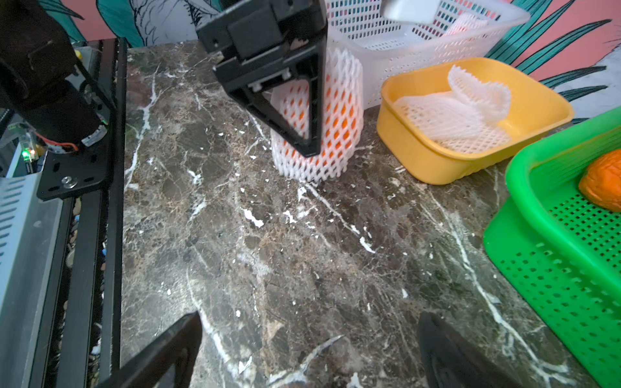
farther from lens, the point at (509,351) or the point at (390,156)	the point at (390,156)
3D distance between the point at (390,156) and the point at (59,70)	41.3 cm
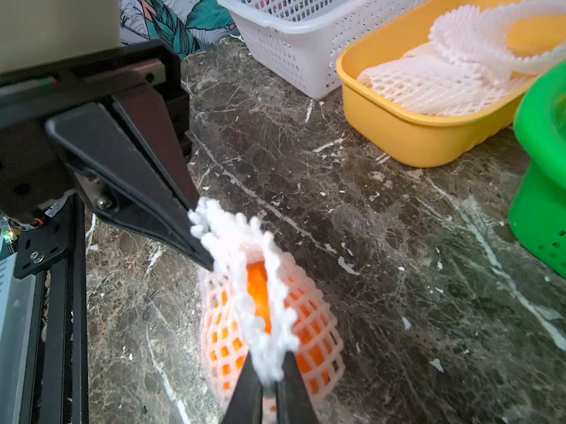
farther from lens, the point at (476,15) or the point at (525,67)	the point at (476,15)
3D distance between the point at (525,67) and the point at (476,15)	9.7 cm
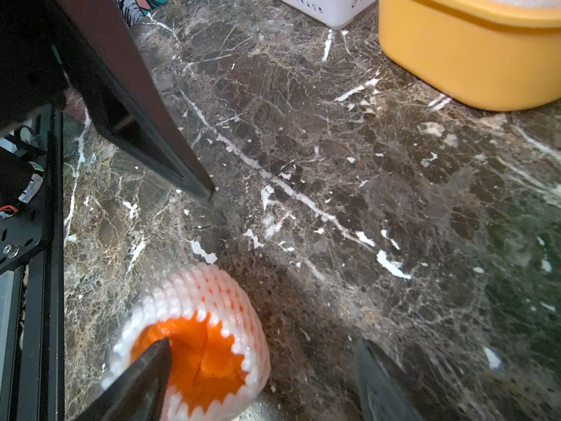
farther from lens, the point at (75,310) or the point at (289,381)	the point at (75,310)
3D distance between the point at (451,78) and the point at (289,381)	21.2 cm
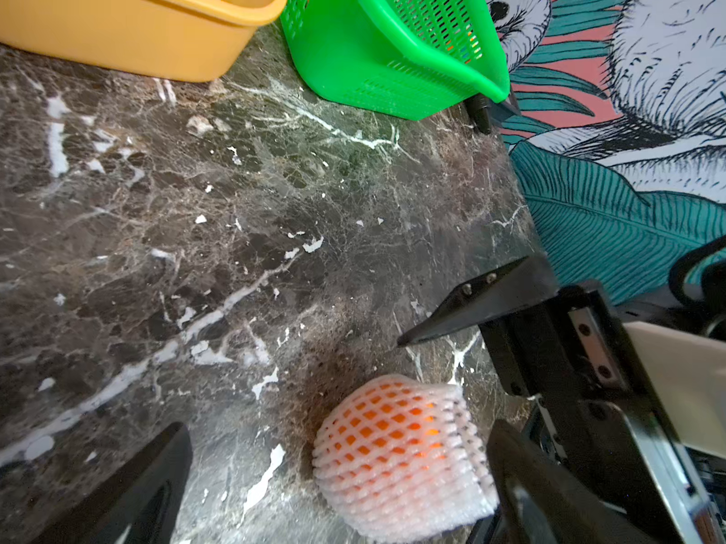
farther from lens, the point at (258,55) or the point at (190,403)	the point at (258,55)
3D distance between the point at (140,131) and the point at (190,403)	13.6 cm
